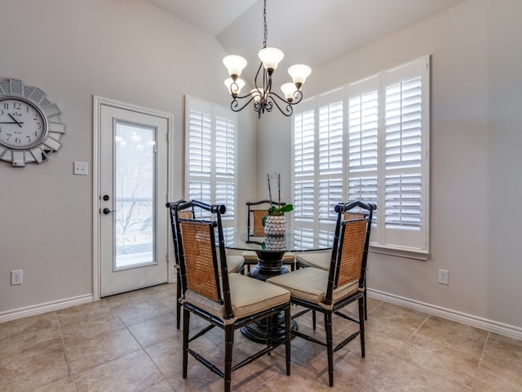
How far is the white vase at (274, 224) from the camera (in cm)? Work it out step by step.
Edges: (264, 227), (286, 227)
Actual size: about 18.4 cm
Apparent size = 286 - 264 = 22 px
Focal length: about 270 px
Depth = focal length * actual size / apparent size = 270 * 18.4 / 22 = 225.8 cm
